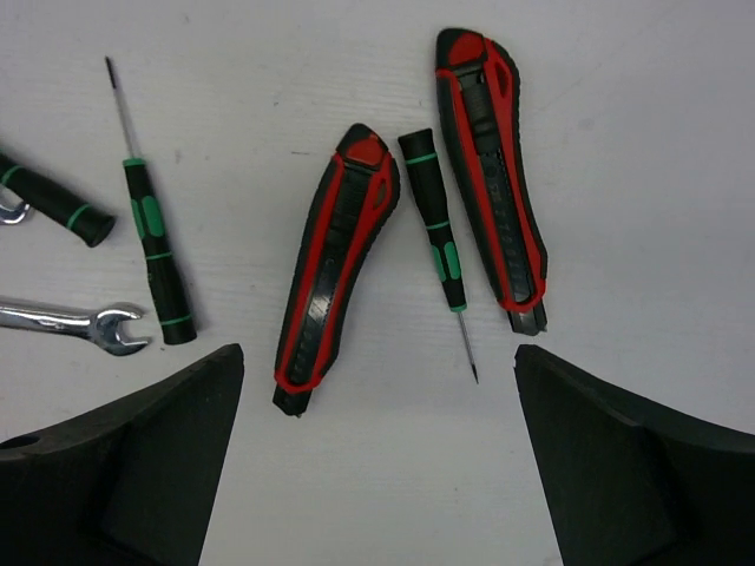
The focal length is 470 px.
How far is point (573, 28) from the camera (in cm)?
23.1
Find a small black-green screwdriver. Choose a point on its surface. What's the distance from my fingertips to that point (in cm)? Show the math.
Where the fingertips would meet: pixel (376, 359), depth ≈ 14.9 cm
Small black-green screwdriver: pixel (440, 242), depth ≈ 24.2 cm
Forward = object depth - fingertip depth = 24.2 - 14.9 = 9.3 cm
Right of the fingertips ≈ 3.2 cm
Down from the fingertips ≈ -4.6 cm
Distance = sqrt(forward^2 + right^2 + down^2) = sqrt(9.3^2 + 3.2^2 + (-4.6)^2) = 10.9 cm
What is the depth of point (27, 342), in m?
0.256
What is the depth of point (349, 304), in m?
0.259
